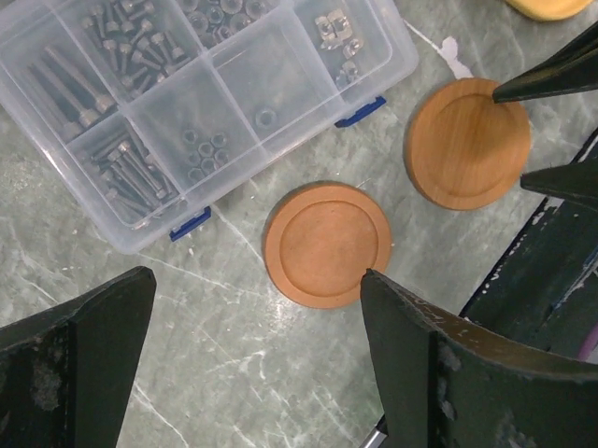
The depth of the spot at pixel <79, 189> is 21 cm.
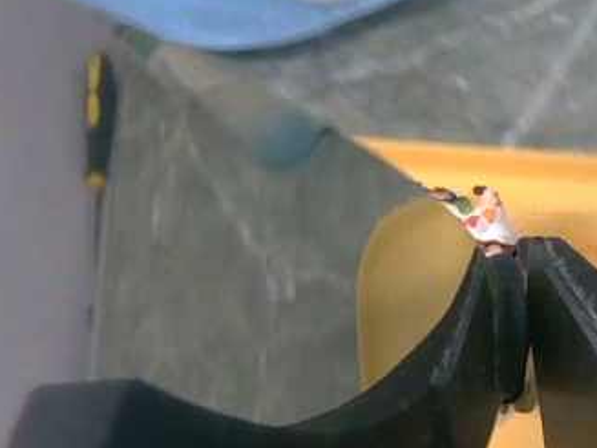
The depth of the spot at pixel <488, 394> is 10 cm.
